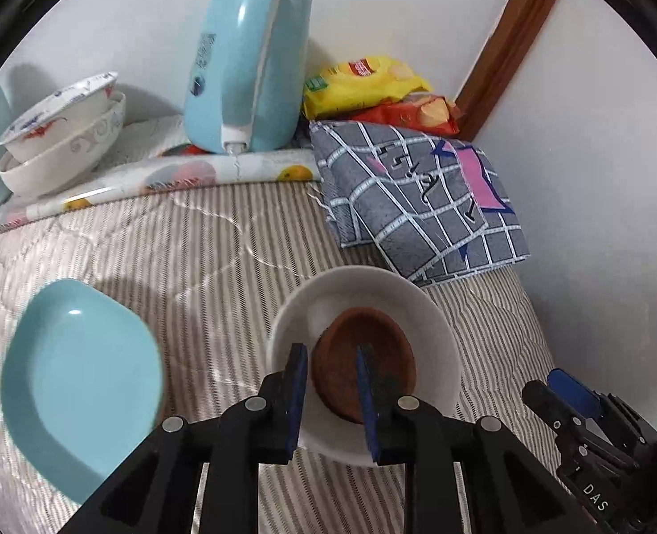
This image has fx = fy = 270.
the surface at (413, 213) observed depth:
24.0 cm
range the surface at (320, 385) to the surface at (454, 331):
16.3 cm
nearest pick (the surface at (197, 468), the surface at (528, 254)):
the surface at (197, 468)
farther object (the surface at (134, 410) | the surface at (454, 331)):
the surface at (454, 331)
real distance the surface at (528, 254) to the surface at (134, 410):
44.1 cm
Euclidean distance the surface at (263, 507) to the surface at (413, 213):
26.8 cm
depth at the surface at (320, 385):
14.5 cm
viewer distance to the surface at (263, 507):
12.6 cm
